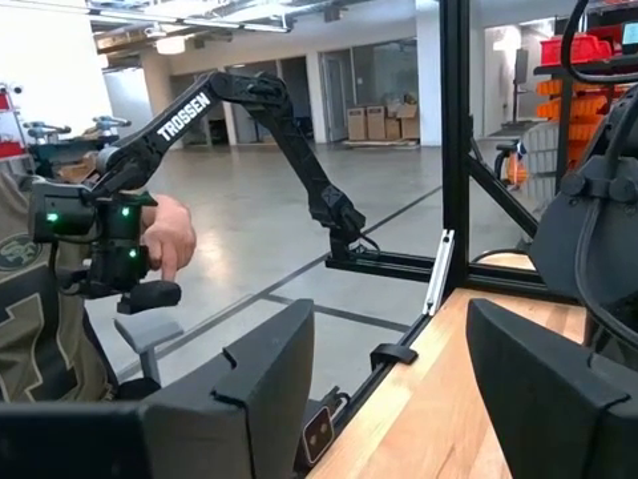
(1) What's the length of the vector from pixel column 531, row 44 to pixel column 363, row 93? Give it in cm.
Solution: 218.2 centimeters
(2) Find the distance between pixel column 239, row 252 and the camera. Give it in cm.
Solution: The depth is 369.7 centimeters.
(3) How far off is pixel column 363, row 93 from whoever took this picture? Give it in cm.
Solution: The camera is 599.8 centimeters from pixel column 363, row 93.
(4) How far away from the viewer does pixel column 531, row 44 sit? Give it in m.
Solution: It's about 4.983 meters away.
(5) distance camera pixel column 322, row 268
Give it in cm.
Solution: Its depth is about 322.9 centimeters.
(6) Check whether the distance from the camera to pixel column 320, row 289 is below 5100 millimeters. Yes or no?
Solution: yes
